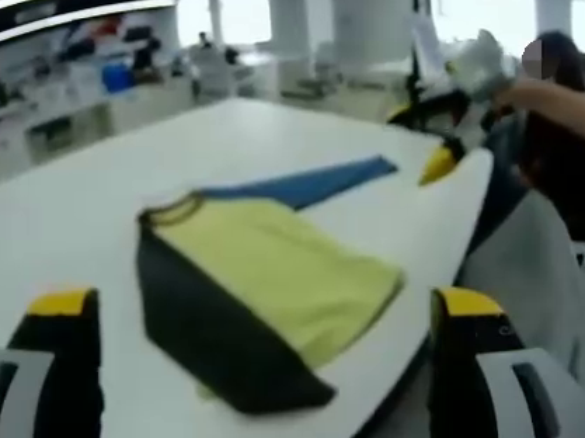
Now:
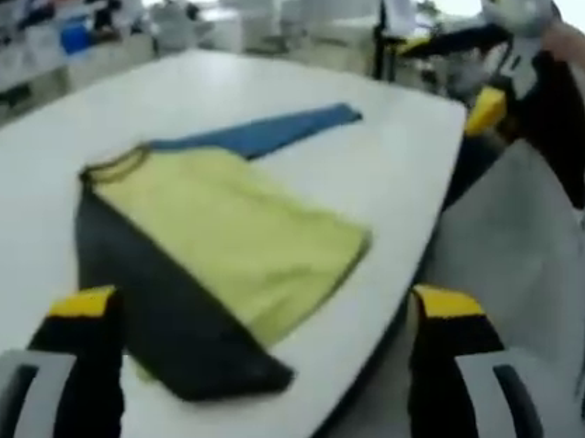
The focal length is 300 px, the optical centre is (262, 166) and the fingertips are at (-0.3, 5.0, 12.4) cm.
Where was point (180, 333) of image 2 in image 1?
[239, 357]
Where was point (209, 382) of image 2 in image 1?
[263, 398]
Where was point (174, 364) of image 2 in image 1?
[233, 383]
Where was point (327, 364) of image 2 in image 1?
[364, 383]
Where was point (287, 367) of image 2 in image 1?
[330, 386]
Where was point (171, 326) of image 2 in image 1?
[231, 352]
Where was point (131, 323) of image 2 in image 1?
[192, 349]
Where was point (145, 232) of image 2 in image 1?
[203, 271]
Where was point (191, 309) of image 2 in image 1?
[249, 338]
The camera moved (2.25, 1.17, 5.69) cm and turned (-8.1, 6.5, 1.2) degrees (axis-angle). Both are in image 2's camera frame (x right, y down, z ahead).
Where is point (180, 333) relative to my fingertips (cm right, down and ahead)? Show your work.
Match in image 1: (239, 357)
Lens distortion: too large to triangulate
Depth by eye ≈ 23.0 cm
Right of the camera ≈ -7.3 cm
Down from the camera ≈ 14.8 cm
Offset = (right, down, depth) - fingertips = (-7.3, 14.8, 23.0) - (-0.3, 5.0, 12.4) = (-7.0, 9.8, 10.6) cm
Between the fingers? no
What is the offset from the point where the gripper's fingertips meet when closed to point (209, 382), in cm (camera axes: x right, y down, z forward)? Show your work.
Match in image 1: (263, 398)
Lens distortion: too large to triangulate
Depth by eye ≈ 19.0 cm
Right of the camera ≈ -4.2 cm
Down from the camera ≈ 17.1 cm
Offset = (right, down, depth) - fingertips = (-4.2, 17.1, 19.0) - (-0.3, 5.0, 12.4) = (-3.9, 12.1, 6.6) cm
Between the fingers? no
